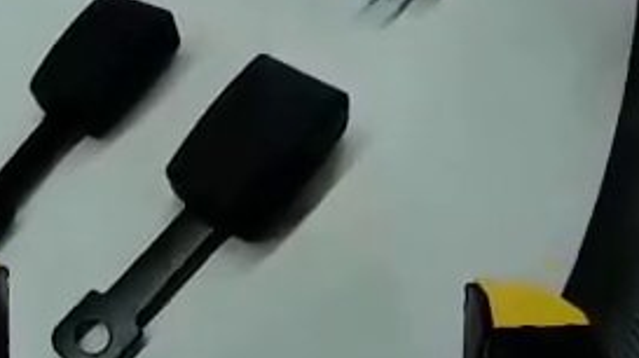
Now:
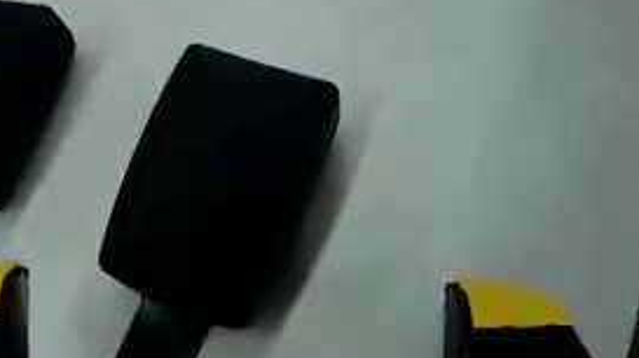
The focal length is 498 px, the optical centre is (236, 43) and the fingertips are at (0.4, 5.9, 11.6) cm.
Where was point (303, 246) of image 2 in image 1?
[302, 200]
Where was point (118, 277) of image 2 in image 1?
[173, 185]
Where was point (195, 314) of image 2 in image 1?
[220, 224]
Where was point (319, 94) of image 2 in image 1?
[335, 97]
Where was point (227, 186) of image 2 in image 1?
[263, 137]
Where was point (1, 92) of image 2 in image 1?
[123, 58]
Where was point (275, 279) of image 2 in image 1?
[279, 215]
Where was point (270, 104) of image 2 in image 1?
[301, 97]
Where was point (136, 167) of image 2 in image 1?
[207, 117]
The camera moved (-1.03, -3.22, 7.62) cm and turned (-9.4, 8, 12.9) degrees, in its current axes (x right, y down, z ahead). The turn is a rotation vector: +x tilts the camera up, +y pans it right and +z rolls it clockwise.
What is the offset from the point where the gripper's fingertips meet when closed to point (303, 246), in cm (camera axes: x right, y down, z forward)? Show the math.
Same point in image 1: (302, 200)
Lens distortion: large, but it has little effect on this depth
Corrected for the turn = (302, 200) rotated by (9.4, -8, -12.9) degrees = (254, 103)
Disparity in y = 103 - 246 = -143 px
Pixels from centre = 103 - 43 = 60 px
Depth = (focal length × move down - pixels from centre × move ahead) / disparity = (498 × (-3.22) - 60 × 7.62) / (-143) = (-1603.56 - 457.2) / (-143) = -2060.76 / (-143) = 14.4 cm
Right of the camera ≈ 2.0 cm
Down from the camera ≈ 6.3 cm
Offset = (right, down, depth) - fingertips = (2.0, 6.3, 14.4) - (0.4, 5.9, 11.6) = (1.6, 0.4, 2.8) cm
Between the fingers? no
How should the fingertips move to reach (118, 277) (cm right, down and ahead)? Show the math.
Same point in image 1: (173, 185)
Lens distortion: too large to triangulate
Estimated depth ≈ 12.9 cm
Right of the camera ≈ -3.4 cm
Down from the camera ≈ 6.7 cm
Offset = (right, down, depth) - fingertips = (-3.4, 6.7, 12.9) - (0.4, 5.9, 11.6) = (-3.8, 0.8, 1.3) cm
Between the fingers? maybe
